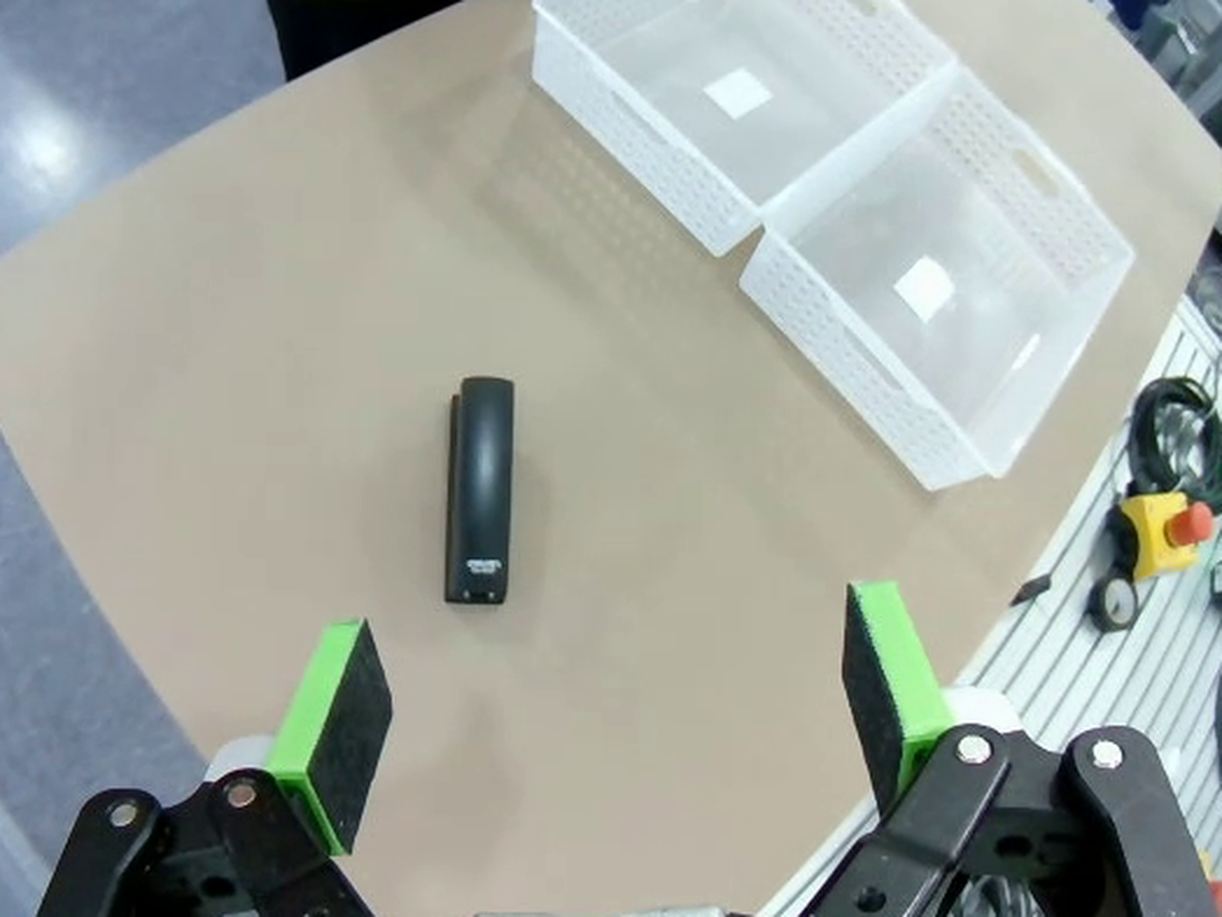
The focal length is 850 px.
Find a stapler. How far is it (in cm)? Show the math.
Position in the image: (481, 493)
Opposite edges: (476, 603), (482, 377)
Size in the image = √((482 - 476)² + (603 - 377)²) = 226 px
Real size ≈ 11.6 cm
Distance = focal length · real size / size in the image = 850 · 11.6 / 226 = 43.6 cm
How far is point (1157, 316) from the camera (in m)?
0.637
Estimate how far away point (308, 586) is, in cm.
43.6
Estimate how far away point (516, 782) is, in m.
0.414
